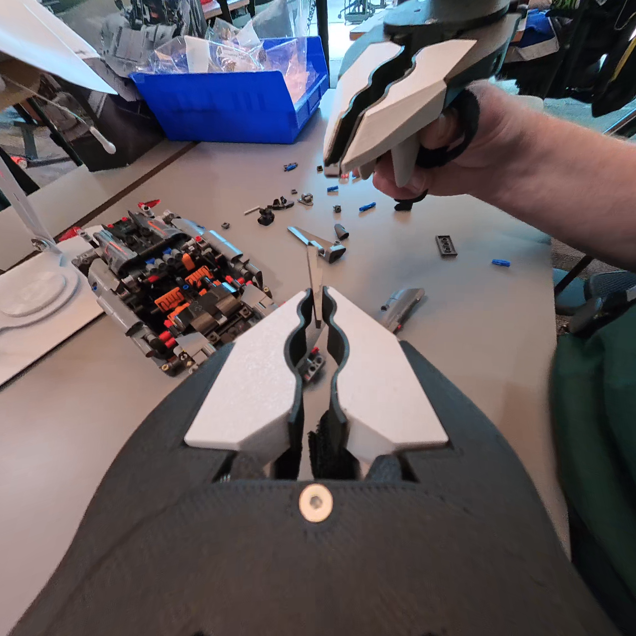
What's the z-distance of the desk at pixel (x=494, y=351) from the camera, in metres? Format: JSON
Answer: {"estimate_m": 0.222}
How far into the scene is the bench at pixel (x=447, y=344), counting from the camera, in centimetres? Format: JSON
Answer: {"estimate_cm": 22.9}
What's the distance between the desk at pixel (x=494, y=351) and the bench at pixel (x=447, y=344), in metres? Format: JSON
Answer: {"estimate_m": 0.036}
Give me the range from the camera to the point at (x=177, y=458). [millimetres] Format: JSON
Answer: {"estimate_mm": 60}
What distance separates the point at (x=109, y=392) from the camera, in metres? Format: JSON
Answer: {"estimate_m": 0.229}
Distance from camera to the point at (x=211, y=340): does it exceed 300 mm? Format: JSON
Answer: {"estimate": false}
